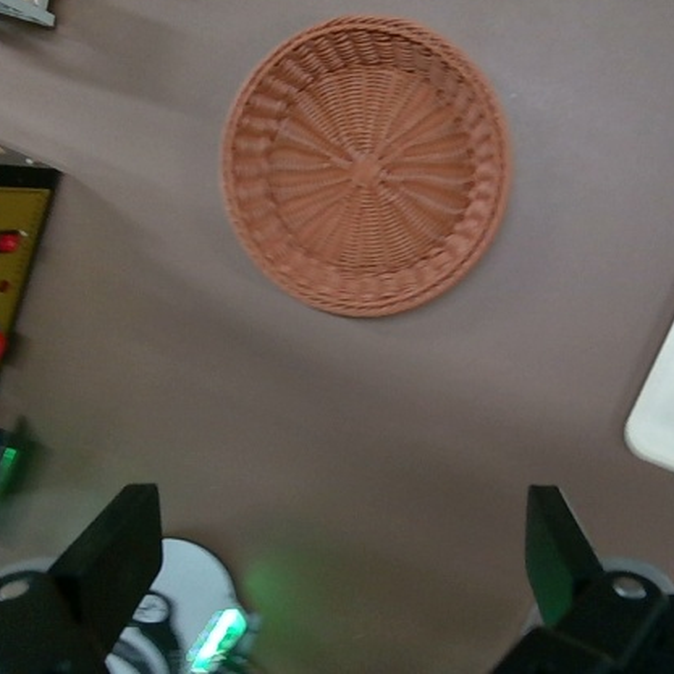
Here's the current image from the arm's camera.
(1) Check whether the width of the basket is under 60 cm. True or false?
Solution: True
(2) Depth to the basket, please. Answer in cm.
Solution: Depth: 66.7 cm.
